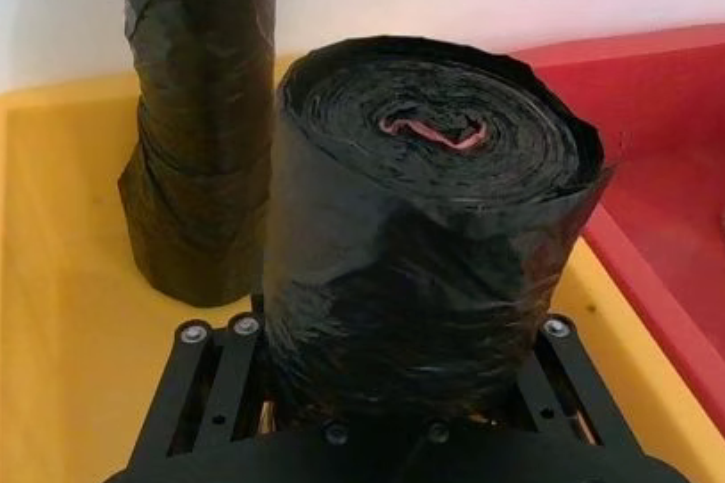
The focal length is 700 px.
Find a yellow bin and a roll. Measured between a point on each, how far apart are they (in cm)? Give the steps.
Yellow bin: pixel (66, 332), depth ~ 26.1 cm
Roll: pixel (439, 184), depth ~ 9.9 cm
Gap across the image ~ 12.8 cm
Depth gap = 26.1 - 9.9 = 16.2 cm
Straight-line distance = sqrt(gap across the image**2 + depth gap**2) = sqrt(12.8**2 + 16.2**2) = 20.6 cm
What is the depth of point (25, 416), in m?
0.194
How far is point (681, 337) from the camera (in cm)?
19.2
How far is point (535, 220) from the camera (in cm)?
9.7
